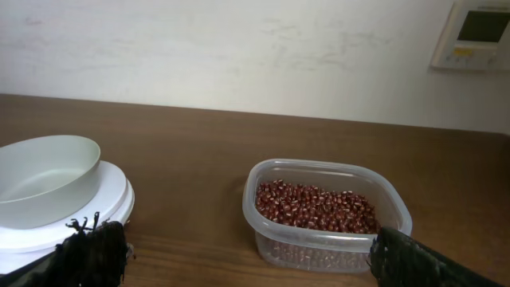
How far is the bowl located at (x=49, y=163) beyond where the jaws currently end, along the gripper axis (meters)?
about 0.203 m
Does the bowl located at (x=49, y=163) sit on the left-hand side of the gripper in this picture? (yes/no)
yes
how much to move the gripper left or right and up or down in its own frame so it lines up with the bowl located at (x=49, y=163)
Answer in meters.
0.253 m left / 0.083 m down
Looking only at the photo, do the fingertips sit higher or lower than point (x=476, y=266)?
higher
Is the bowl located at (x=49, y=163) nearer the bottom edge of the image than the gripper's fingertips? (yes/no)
no
